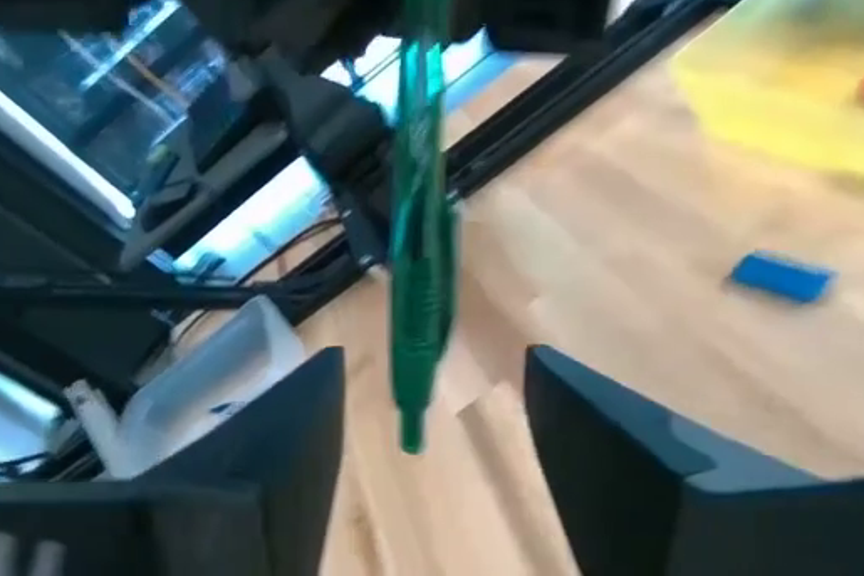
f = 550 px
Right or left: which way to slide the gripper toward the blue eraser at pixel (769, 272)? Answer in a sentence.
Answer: Relative to the gripper, the blue eraser at pixel (769, 272) is on the right.
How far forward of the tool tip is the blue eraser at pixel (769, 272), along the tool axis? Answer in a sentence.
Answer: The gripper's remaining advance to be level with the blue eraser at pixel (769, 272) is 8.2in.
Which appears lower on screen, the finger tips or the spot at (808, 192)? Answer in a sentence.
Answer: In the picture, the finger tips appear lower than the spot at (808, 192).
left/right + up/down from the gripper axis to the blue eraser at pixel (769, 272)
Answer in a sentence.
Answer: Aligning the claw with the blue eraser at pixel (769, 272) in the end effector's frame takes 8.5in to the right and 2.3in down.
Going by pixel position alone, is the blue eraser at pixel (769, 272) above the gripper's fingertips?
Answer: Yes.
